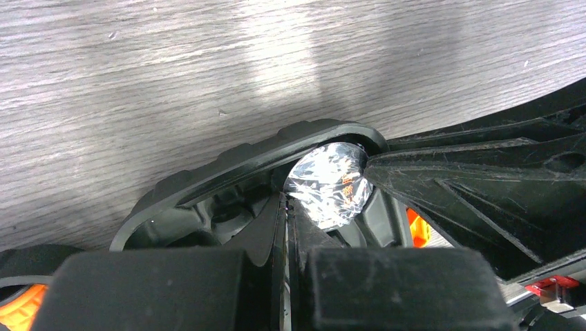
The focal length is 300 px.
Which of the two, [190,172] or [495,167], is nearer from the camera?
[495,167]

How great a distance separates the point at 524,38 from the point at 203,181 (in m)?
0.222

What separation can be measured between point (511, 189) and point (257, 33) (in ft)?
0.407

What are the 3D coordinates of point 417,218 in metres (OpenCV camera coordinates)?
(0.091, 0.039, 0.219)

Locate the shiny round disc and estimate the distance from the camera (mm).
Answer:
(329, 183), 151 mm

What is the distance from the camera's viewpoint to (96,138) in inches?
5.22

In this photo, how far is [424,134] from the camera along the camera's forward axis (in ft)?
0.476

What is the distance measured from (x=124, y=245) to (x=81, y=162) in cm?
4.5

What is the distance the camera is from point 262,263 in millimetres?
67

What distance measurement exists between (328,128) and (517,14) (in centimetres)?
15.5

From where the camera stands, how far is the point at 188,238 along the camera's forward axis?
159 mm

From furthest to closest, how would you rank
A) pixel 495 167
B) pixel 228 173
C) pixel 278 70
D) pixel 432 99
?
1. pixel 432 99
2. pixel 278 70
3. pixel 228 173
4. pixel 495 167

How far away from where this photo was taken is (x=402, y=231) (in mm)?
180

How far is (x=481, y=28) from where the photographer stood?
0.589 feet

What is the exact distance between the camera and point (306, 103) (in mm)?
161

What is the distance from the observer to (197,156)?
15.2 centimetres

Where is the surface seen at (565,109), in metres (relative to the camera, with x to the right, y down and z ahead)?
(0.100, -0.021, 0.109)

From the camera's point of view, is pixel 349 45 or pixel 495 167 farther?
pixel 349 45
